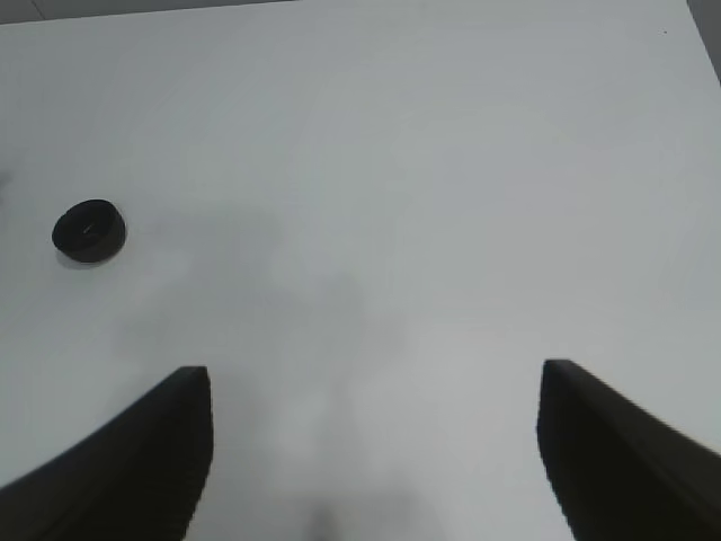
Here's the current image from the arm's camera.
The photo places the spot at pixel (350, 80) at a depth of five hundred eighteen millimetres.
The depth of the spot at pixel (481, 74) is five hundred seven millimetres.
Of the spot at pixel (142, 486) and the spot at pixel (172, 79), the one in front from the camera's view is the spot at pixel (142, 486).
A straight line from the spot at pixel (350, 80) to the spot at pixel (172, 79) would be one hundred seventy millimetres long.
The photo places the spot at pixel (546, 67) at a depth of five hundred five millimetres.
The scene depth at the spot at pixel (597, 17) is five hundred thirty-seven millimetres.
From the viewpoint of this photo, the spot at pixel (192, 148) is four hundred eighty-five millimetres away.
